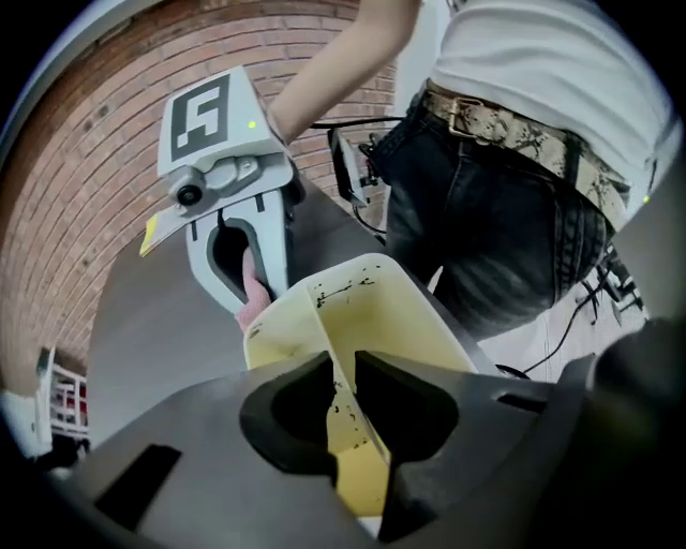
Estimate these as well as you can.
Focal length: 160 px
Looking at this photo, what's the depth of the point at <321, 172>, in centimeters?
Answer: 64.0cm or so.
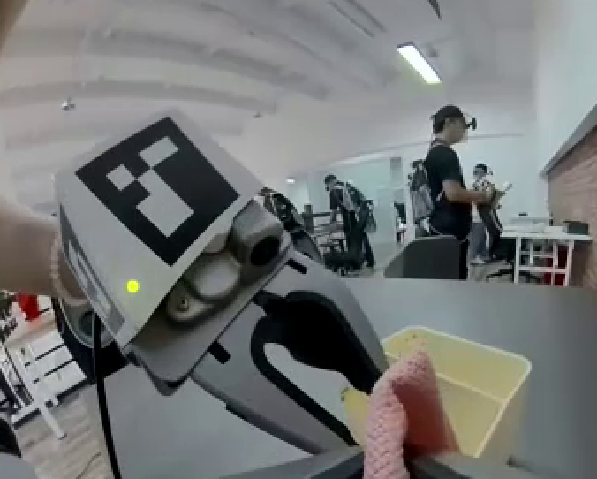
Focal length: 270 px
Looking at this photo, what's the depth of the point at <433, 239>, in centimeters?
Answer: 124.1cm or so.
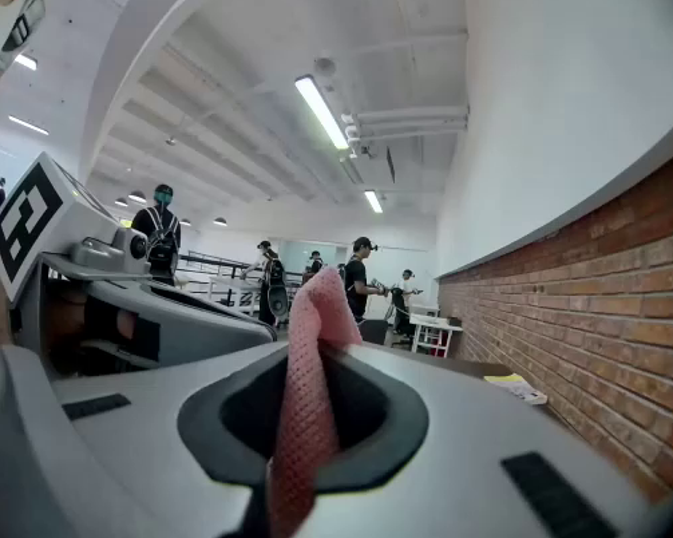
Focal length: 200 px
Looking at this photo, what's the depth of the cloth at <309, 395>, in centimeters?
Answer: 8.4cm or so.
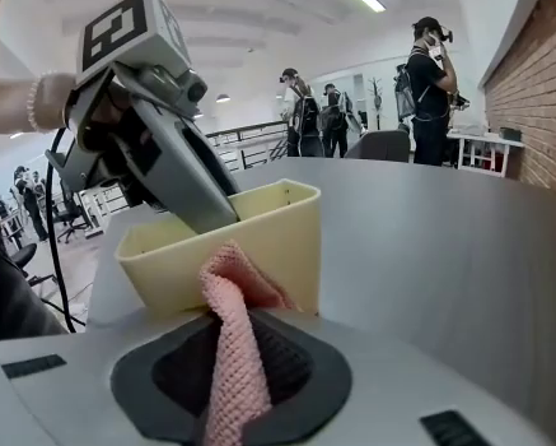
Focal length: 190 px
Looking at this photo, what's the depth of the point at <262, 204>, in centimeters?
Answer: 14.8cm or so.
